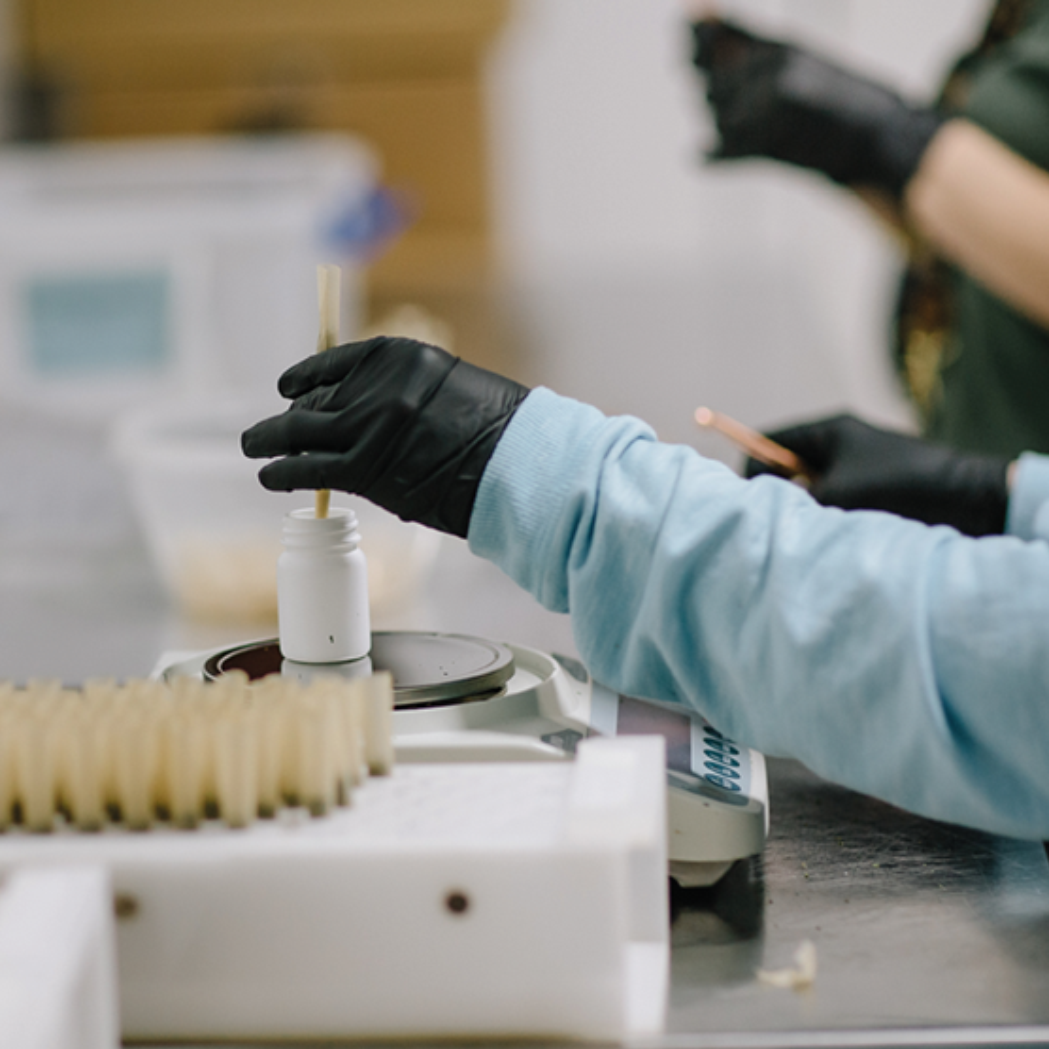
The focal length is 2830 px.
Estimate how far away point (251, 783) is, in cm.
103.8
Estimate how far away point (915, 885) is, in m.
1.22
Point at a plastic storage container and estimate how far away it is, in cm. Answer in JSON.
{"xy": [138, 263], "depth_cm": 231.6}
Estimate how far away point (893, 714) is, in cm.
108.9
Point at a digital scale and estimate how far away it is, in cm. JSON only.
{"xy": [540, 725], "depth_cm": 116.0}
